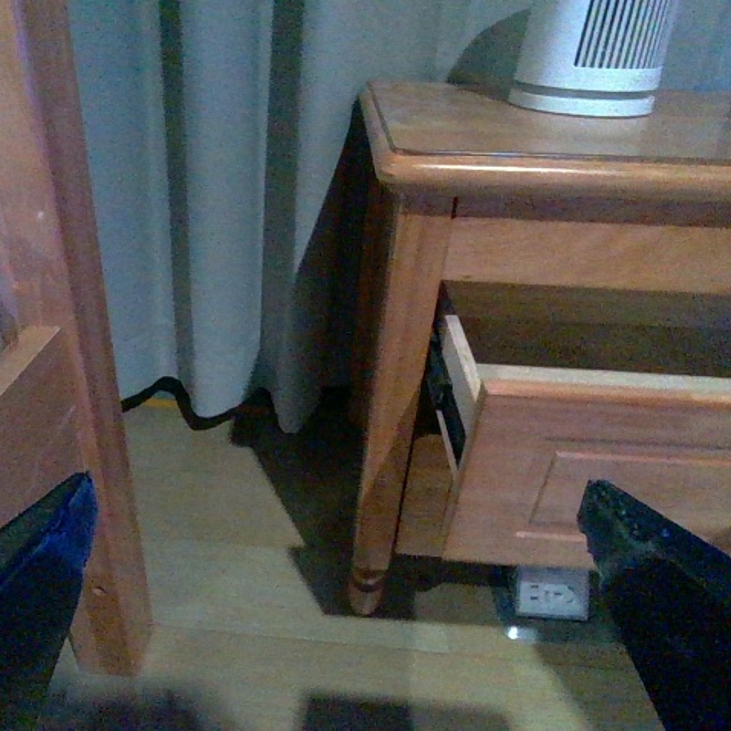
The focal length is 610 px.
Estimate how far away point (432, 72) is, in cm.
68.1
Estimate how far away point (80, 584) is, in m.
0.095
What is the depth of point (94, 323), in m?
0.435
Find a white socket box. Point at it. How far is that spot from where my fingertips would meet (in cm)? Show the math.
Where the fingertips would meet: at (334, 501), depth: about 10.2 cm
White socket box: at (549, 594), depth: about 65.2 cm
Forward = object depth - fingertip depth = 65.2 - 10.2 = 55.0 cm
Right of the fingertips: about 28.0 cm
Down from the fingertips: about 21.7 cm
Straight-line distance = sqrt(forward^2 + right^2 + down^2) = sqrt(55.0^2 + 28.0^2 + 21.7^2) = 65.4 cm
